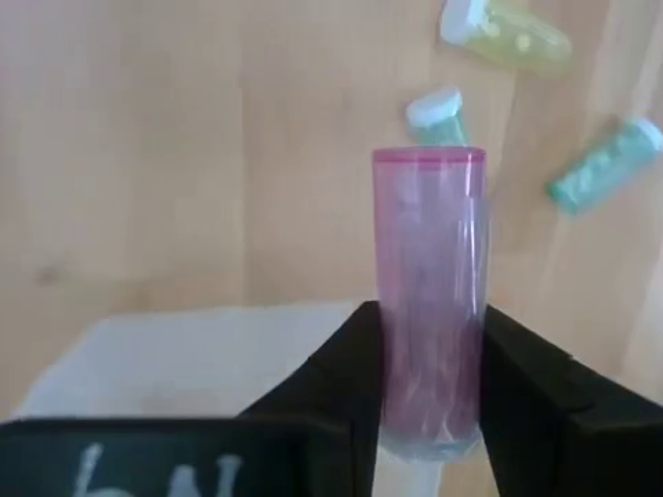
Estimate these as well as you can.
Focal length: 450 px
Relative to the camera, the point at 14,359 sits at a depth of 23 cm.
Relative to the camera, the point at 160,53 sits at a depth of 19 cm.
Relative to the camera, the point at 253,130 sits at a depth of 21 cm.
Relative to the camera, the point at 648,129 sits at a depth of 23 cm.
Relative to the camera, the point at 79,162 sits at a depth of 20 cm.
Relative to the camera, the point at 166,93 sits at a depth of 20 cm.
